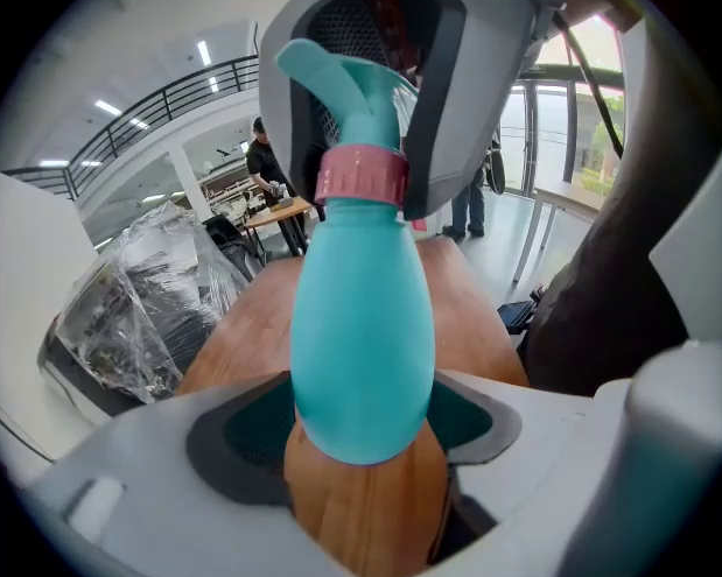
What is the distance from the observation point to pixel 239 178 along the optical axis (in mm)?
2953

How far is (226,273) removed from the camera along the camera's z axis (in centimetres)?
63.9

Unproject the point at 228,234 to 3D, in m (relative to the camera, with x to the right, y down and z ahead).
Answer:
(-1.035, -0.416, 1.152)

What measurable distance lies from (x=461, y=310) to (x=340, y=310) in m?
0.273

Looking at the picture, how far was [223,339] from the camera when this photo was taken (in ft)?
1.050

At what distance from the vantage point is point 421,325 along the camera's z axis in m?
0.063

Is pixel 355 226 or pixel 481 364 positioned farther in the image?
pixel 481 364

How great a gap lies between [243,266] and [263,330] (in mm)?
1053

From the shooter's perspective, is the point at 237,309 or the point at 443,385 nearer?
the point at 443,385

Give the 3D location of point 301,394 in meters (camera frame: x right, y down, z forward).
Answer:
(-0.025, 0.045, 0.066)

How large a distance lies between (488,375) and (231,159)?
4.989m

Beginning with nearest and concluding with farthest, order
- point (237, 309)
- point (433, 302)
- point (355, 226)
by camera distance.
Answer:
point (355, 226) → point (433, 302) → point (237, 309)

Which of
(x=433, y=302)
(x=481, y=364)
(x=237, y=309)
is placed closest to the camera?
(x=481, y=364)

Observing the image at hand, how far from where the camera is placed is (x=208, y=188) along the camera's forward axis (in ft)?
8.613

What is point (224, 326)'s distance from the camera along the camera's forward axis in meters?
0.353

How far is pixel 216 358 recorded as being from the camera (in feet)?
0.926

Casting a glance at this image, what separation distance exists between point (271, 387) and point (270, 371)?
0.232 meters

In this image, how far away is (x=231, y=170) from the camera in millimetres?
2757

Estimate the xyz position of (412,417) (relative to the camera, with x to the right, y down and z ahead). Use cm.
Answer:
(2.3, 5.7, 6.6)

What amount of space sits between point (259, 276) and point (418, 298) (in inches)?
22.06

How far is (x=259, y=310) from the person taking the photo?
1.230ft

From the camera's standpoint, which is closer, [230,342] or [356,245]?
[356,245]

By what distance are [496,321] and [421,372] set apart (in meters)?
0.252
